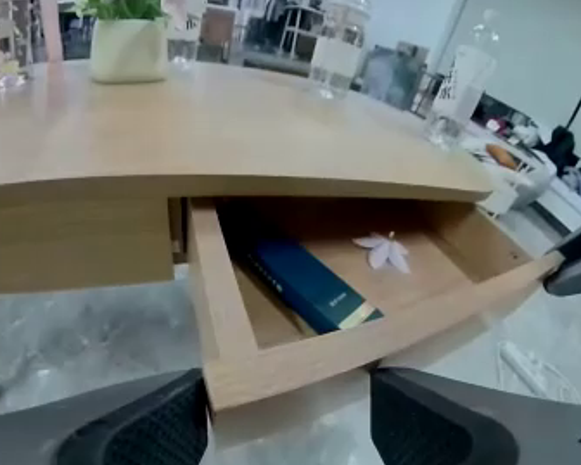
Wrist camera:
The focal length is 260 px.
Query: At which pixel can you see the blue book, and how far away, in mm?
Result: (313, 284), 142 mm
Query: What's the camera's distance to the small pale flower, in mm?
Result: 272 mm
